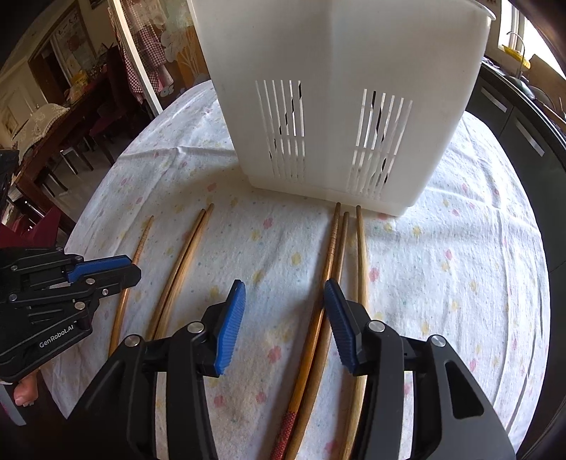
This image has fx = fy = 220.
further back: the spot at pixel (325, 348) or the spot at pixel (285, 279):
The spot at pixel (285, 279).
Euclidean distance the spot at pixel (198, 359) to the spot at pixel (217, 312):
2.9 cm.
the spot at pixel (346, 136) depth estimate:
10.6 cm.
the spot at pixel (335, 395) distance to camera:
9.9 cm.
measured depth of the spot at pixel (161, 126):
27.3 cm.
